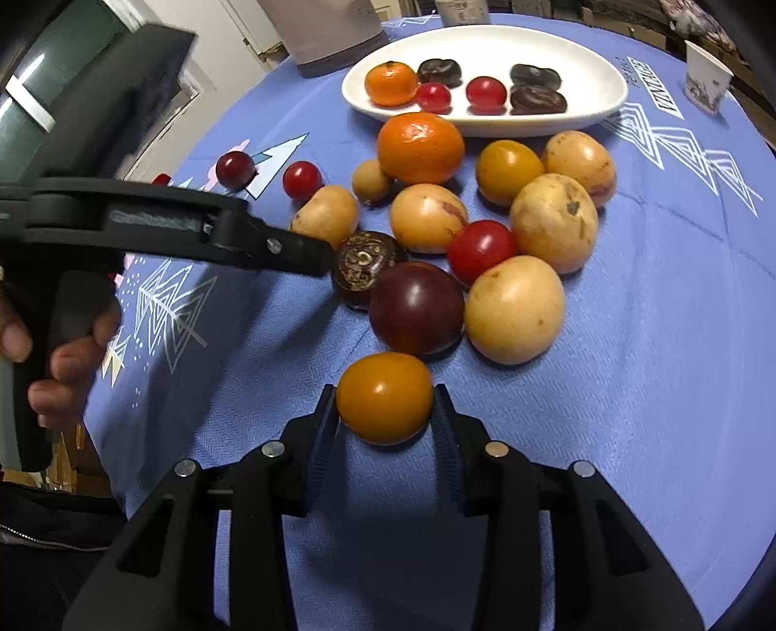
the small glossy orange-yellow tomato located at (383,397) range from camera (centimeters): 10
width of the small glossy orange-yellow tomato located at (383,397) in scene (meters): 0.04
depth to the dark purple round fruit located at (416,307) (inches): 4
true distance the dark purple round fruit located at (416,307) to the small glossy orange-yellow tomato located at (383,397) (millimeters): 37
